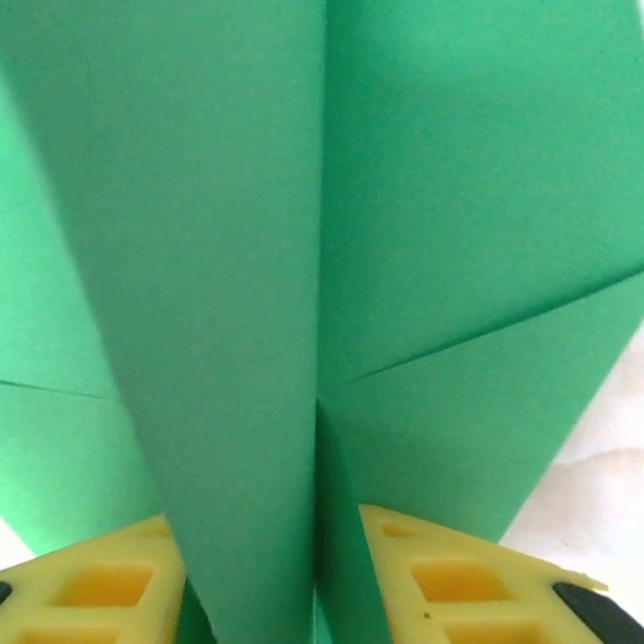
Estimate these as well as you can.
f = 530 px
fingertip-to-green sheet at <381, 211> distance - 5.7 cm.
